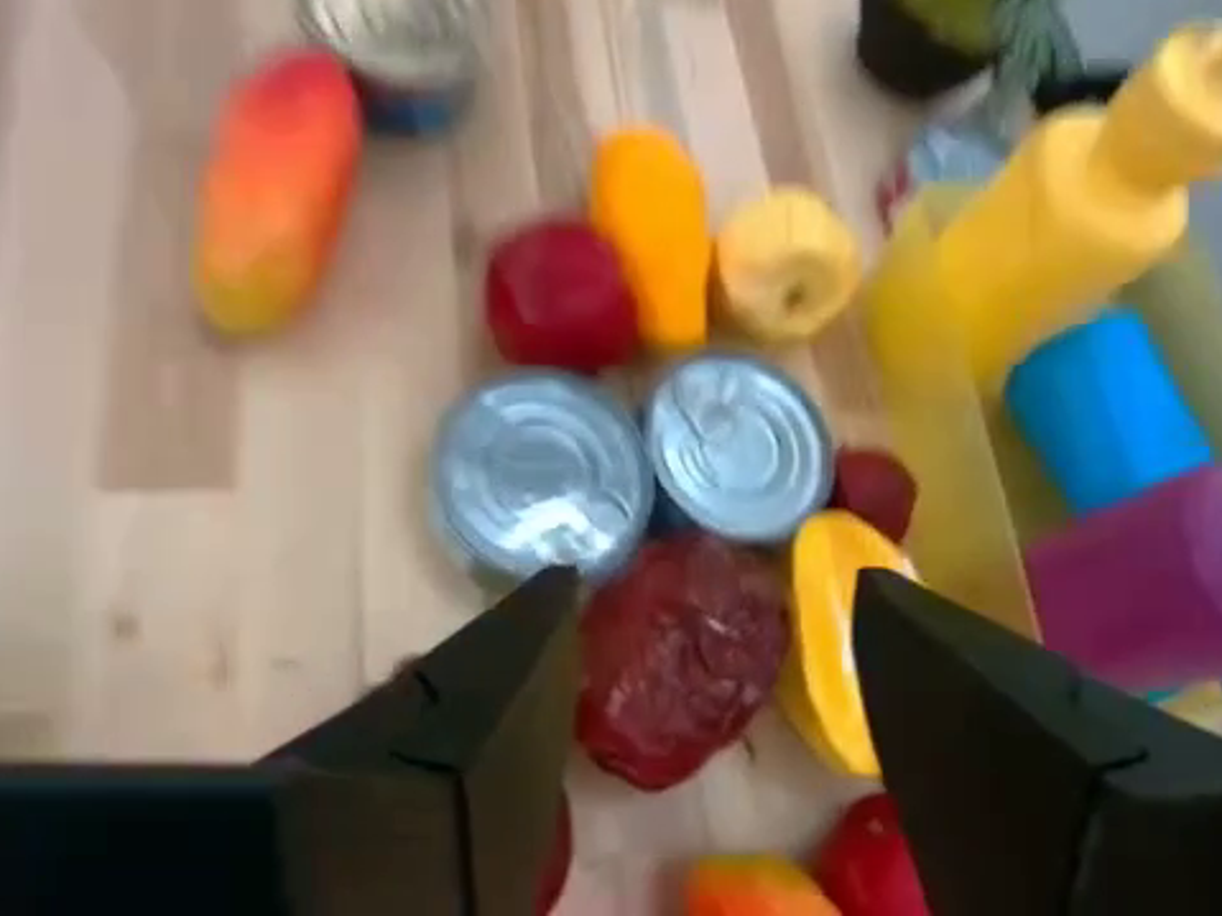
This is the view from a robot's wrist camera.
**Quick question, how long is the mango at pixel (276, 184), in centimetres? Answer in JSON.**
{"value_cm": 12.0}

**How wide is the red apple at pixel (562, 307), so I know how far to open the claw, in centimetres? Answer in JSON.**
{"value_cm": 6.0}

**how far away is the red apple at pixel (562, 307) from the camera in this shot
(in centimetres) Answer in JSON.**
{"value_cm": 32.9}

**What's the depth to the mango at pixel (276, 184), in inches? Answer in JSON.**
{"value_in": 12.1}

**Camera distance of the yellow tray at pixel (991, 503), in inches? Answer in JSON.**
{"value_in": 13.4}

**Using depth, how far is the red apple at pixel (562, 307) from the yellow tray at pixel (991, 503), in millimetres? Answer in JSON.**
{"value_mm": 191}

